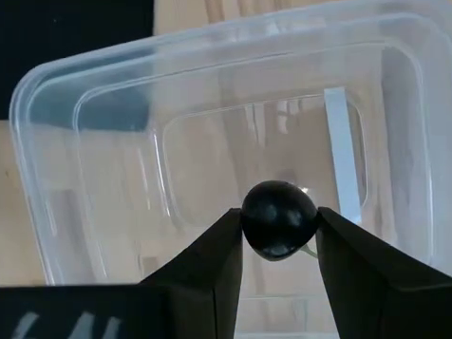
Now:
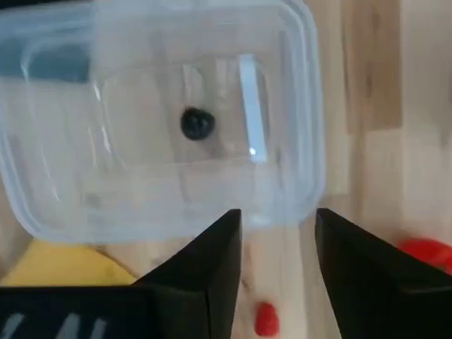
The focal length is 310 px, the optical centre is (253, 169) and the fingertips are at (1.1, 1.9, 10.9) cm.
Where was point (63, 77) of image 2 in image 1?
[117, 126]
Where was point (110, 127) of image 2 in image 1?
[169, 181]
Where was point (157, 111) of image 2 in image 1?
[222, 160]
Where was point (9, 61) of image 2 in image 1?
[55, 115]
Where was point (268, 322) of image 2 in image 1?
out of view
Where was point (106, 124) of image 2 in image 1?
[165, 178]
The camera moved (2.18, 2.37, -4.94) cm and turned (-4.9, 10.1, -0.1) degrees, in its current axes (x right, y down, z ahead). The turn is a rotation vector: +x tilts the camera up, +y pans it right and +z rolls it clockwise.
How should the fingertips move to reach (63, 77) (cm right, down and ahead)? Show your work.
Match in image 1: (117, 126)
Lens distortion: small, but the point shifts too little to triangulate reliably
Estimated depth ≈ 21.4 cm
Right of the camera ≈ -13.3 cm
Down from the camera ≈ -6.5 cm
From the fingertips = (right, down, depth) - fingertips = (-13.3, -6.5, 21.4) - (1.1, 1.9, 10.9) = (-14.4, -8.4, 10.5) cm
Between the fingers? no
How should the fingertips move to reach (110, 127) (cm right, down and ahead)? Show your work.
Match in image 1: (169, 181)
Lens distortion: small
Corrected for the turn = (169, 181) rotated by (4.9, -10.1, 0.1) degrees = (107, 154)
Parallax in y = 154 - 127 = 27 px
Pixels from centre = 154 - 169 = -15 px
Depth = (focal length × move down - pixels from centre × move ahead) / parallax = (310 × 2.37 - (-15) × (-4.94)) / 27 = (734.7 - 74.1) / 27 = 660.6 / 27 = 24.5 cm
Right of the camera = (x - centre x) × depth / focal length = (110 - 253) × 24.5 / 310 = -11.3 cm
Down from the camera = (y - centre y) × depth / focal length = (127 - 169) × 24.5 / 310 = -3.3 cm
From the fingertips = (right, down, depth) - fingertips = (-11.3, -3.3, 24.5) - (1.1, 1.9, 10.9) = (-12.4, -5.2, 13.6) cm
Between the fingers? no
